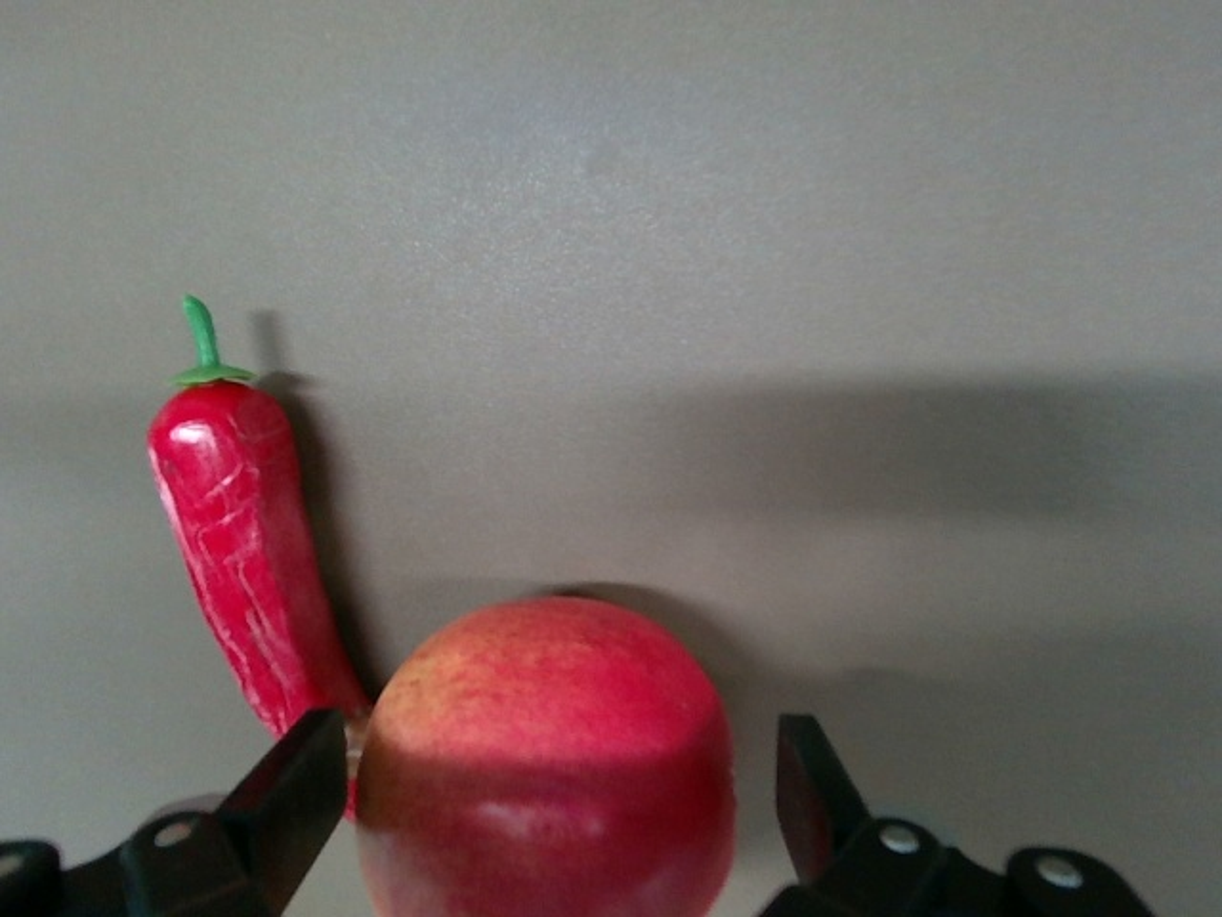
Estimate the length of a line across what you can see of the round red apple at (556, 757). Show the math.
Actual size ≈ 7.0 cm
Opposite edges: (363, 757), (730, 757)
Apparent size = 730 − 363 = 367 px
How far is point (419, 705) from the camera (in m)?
0.136
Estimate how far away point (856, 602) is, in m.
0.171
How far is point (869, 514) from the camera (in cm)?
16.7
